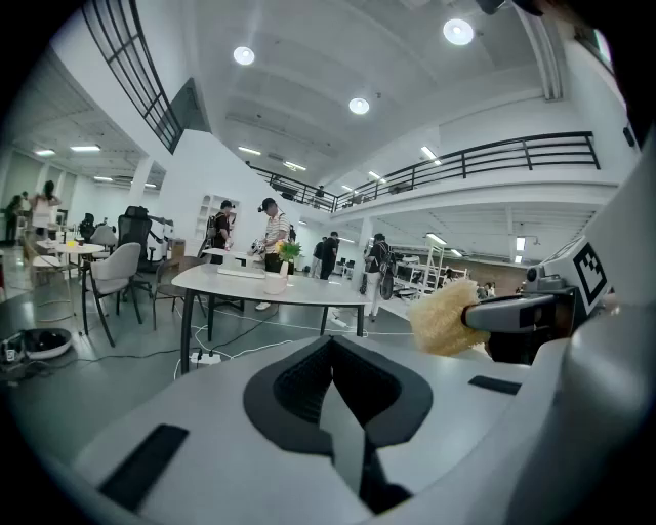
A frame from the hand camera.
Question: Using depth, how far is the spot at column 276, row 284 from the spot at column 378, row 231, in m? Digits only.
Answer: 4.54

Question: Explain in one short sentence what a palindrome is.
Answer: A palindrome is a word or phrase that reads the same forwards and backwards.

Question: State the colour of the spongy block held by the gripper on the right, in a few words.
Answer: Pale yellow

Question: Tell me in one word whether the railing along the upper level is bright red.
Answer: Black

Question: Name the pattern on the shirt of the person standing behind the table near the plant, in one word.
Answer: Stripes

